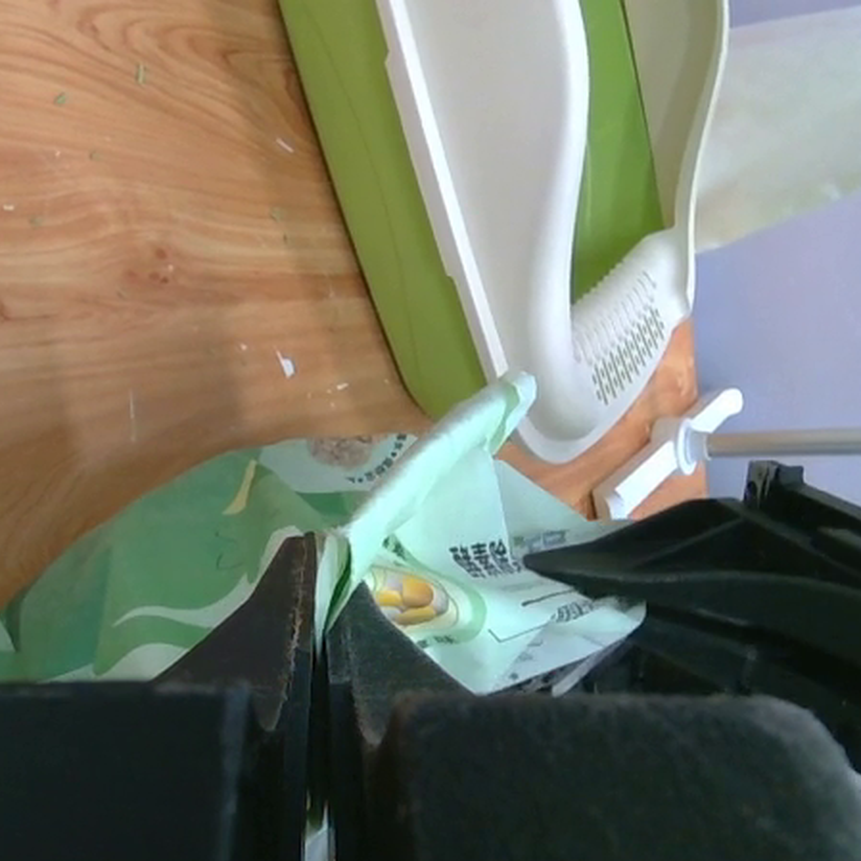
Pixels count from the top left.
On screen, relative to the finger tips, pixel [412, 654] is lower.
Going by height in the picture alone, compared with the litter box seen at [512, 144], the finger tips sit lower.
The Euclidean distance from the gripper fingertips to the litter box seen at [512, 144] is 10 inches.
